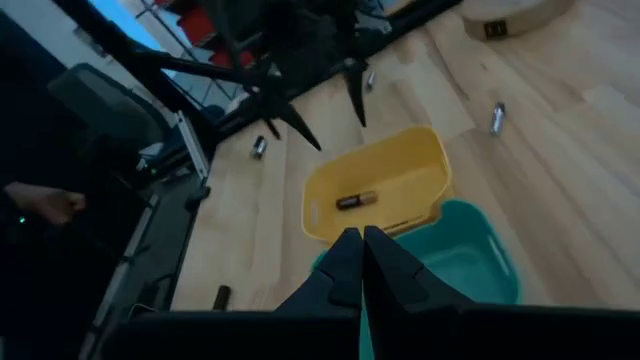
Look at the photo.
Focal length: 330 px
front-most of the spot at (623,161), the spot at (54,59): The spot at (623,161).
measured distance the spot at (623,161) to the spot at (54,59): 3.144 metres.
distance camera to the spot at (144,177): 0.811 metres.
distance camera to the spot at (490,17): 0.433 metres.
distant one of the spot at (470,53), the spot at (399,219): The spot at (470,53).
range to the spot at (617,48): 0.336 metres.
the spot at (490,17) distance from the spot at (399,219): 0.310 metres.
